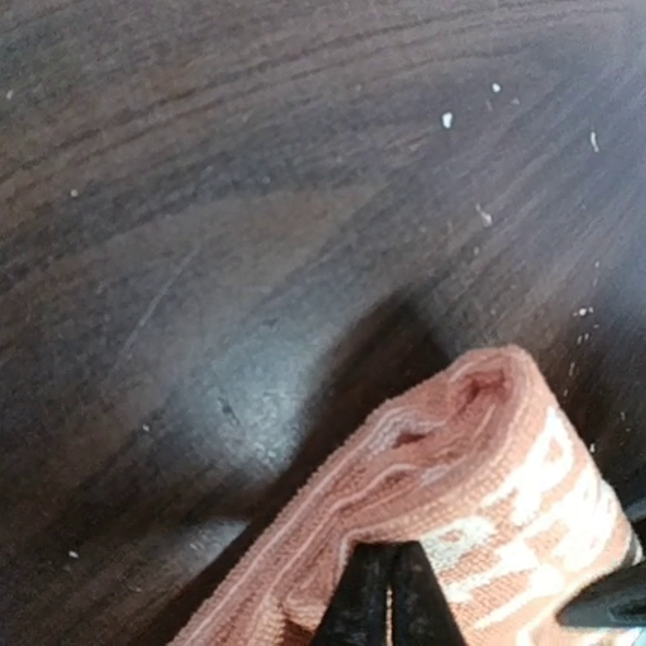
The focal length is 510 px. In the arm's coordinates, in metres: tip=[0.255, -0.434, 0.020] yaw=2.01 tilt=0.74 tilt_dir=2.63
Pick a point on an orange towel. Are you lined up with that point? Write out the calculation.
Orange towel: pixel (469, 466)
Going straight down, the gripper lands at: (353, 538)
Error right in the picture ~ 0.006 m
Error up in the picture ~ 0.024 m
Picture right, in the arm's axes = (cos(yaw), sin(yaw)) = (cos(2.01), sin(2.01)) = (-0.425, 0.905)
Picture up, in the arm's axes = (-sin(yaw), cos(yaw)) = (-0.905, -0.425)
Move = error right * picture right + error up * picture up = 0.006 * (-0.425, 0.905) + 0.024 * (-0.905, -0.425) = (-0.024, -0.005) m
New position = tip + move = (0.255, -0.434) + (-0.024, -0.005) = (0.231, -0.439) m
Distance to move = sqrt((-0.024)**2 + (-0.005)**2) = 0.025 m
Lined up (within 0.02 m)? 0.025 >= 0.02, so no
